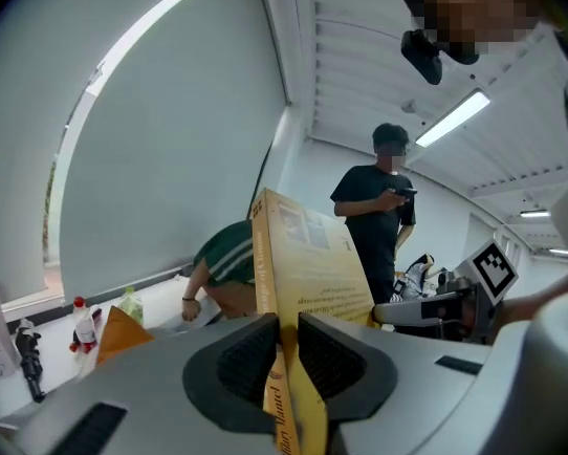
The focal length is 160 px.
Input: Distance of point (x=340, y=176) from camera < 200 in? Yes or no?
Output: Yes.
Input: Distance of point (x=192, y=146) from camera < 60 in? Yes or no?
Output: Yes.
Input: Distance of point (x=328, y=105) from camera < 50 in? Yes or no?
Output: No.
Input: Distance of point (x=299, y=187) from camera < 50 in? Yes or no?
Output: No.
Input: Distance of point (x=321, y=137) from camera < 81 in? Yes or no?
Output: No.
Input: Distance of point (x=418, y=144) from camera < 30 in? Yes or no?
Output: No.
